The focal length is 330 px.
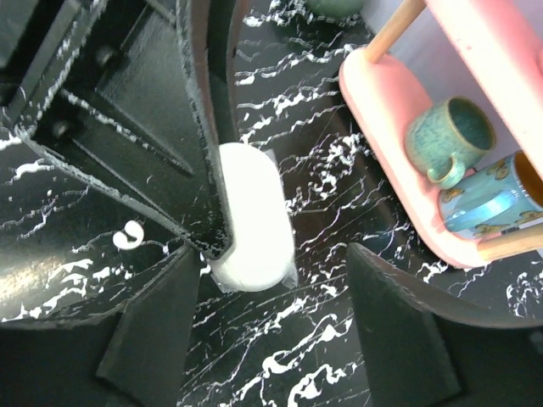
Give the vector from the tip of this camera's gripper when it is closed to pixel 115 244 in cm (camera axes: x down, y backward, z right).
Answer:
(1.7, -16.9, -15.1)

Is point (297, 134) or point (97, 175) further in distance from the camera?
point (297, 134)

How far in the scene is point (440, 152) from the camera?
44.0 centimetres

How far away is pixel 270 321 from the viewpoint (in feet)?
1.148

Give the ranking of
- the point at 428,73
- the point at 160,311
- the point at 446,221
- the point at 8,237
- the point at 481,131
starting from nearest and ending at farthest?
the point at 160,311 → the point at 8,237 → the point at 446,221 → the point at 481,131 → the point at 428,73

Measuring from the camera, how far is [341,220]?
0.439 meters

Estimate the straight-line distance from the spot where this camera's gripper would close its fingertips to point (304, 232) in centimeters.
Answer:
26.3

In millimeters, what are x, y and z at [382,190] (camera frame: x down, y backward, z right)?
(-25, -491, 159)

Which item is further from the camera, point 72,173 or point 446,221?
point 446,221

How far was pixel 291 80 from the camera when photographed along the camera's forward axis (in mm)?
503

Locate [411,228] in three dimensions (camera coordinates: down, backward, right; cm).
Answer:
(3.1, -48.5, 19.9)

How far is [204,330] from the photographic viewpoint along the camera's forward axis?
1.052ft

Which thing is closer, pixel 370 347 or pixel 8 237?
pixel 370 347

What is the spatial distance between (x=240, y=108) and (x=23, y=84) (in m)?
0.355

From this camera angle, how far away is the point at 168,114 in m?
0.116

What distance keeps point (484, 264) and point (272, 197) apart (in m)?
0.462

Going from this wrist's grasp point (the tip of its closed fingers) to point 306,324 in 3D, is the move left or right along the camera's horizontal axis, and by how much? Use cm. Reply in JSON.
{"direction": "right", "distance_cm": 3.7}

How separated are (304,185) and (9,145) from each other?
1.043 feet

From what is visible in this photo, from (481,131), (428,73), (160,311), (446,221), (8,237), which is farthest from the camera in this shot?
(428,73)

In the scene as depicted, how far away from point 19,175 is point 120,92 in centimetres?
26.7

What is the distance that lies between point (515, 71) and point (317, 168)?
251 millimetres

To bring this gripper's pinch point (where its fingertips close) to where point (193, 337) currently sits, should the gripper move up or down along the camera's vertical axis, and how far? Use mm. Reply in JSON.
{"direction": "down", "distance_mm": 104}

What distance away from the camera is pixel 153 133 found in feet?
0.392

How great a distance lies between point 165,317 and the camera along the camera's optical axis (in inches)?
3.88

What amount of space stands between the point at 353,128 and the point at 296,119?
0.331ft

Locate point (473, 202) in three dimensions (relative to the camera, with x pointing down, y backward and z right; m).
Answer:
(-0.006, -0.416, 0.250)

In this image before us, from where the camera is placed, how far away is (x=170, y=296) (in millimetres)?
104
